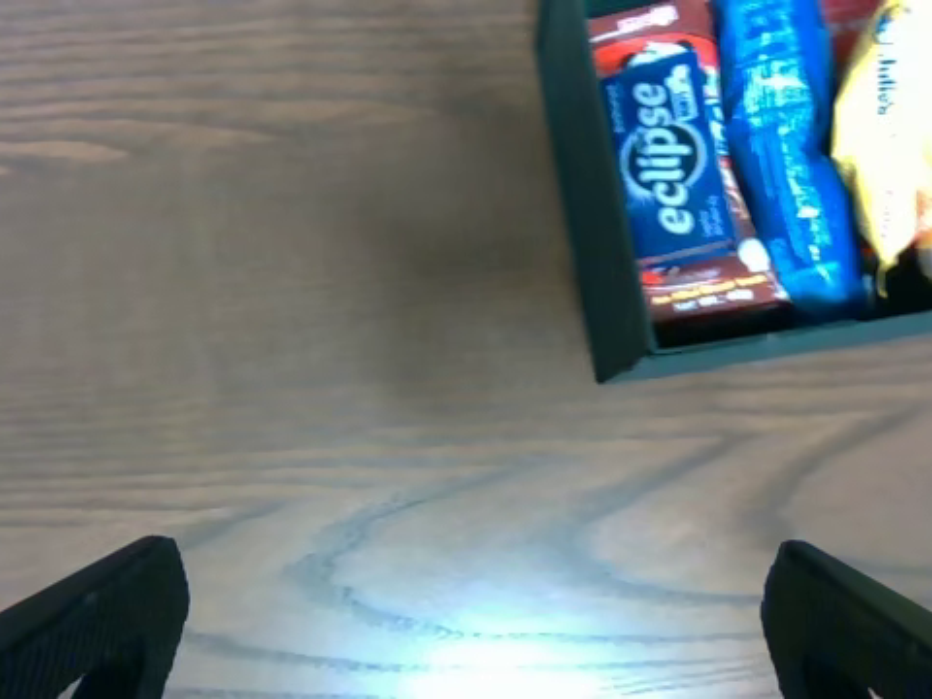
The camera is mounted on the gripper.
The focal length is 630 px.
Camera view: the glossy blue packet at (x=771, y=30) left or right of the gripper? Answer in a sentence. To line up with the glossy blue packet at (x=771, y=30), the gripper must shift right.
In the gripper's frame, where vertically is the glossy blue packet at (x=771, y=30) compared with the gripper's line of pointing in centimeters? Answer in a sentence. The tool-frame vertical offset from the gripper line to the glossy blue packet at (x=771, y=30) comes out to 7.7 centimeters up.
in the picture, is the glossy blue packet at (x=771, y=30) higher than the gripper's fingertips Yes.
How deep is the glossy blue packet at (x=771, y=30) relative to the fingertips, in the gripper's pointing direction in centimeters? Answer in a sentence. Ignoring sideways offset, the glossy blue packet at (x=771, y=30) is ahead of the fingertips along the gripper's axis by 21.5 centimeters.
